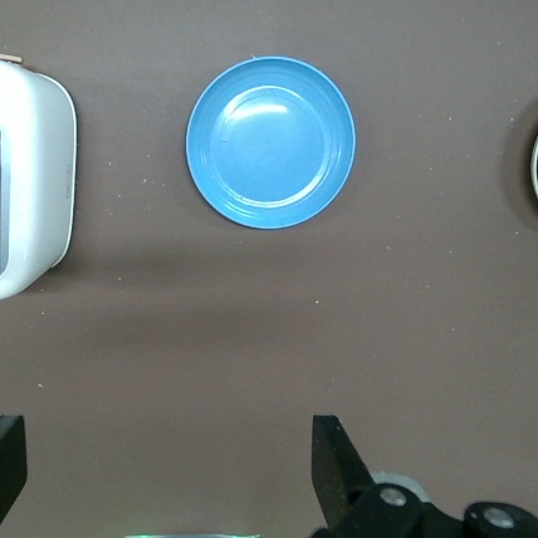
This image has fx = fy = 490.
1. Is the blue plate seen at 270,138 slimmer than 13 cm?
1: Yes
2: No
2
2. If the blue plate seen at 270,138 stays put, which way does the toaster go to reach it, right or left?
1: right
2: left
1
